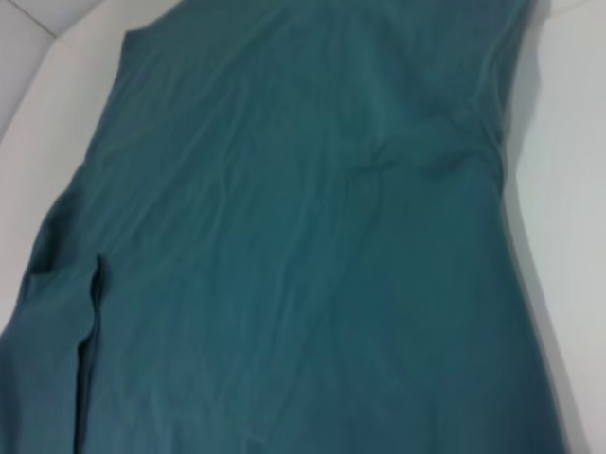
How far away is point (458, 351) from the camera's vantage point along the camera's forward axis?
0.260 m

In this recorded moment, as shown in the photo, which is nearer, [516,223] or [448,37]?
[516,223]

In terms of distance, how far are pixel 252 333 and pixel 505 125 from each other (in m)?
0.190

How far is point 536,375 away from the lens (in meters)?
0.237

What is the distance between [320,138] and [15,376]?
13.08 inches

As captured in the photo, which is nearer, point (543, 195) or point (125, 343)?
point (543, 195)

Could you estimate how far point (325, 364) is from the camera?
30.4 cm

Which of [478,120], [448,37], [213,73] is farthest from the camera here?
[213,73]

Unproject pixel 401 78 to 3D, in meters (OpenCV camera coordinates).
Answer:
(0.063, -0.104, 0.393)

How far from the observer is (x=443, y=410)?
25.3cm

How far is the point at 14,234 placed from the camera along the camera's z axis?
725 millimetres

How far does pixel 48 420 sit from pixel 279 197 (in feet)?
0.793

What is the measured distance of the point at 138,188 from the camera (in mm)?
563

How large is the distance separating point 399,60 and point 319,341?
0.690 feet

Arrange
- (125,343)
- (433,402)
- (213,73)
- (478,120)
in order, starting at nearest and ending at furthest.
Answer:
(433,402)
(478,120)
(125,343)
(213,73)

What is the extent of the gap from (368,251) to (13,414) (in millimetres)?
336

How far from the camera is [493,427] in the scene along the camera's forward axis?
236mm

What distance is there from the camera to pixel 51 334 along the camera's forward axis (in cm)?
49.8

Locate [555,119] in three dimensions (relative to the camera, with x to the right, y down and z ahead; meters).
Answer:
(0.128, -0.057, 0.300)

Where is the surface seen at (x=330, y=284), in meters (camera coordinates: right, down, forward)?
(0.013, 0.032, 0.330)

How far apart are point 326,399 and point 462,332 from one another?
0.079 metres

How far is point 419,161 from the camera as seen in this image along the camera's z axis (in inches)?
13.28
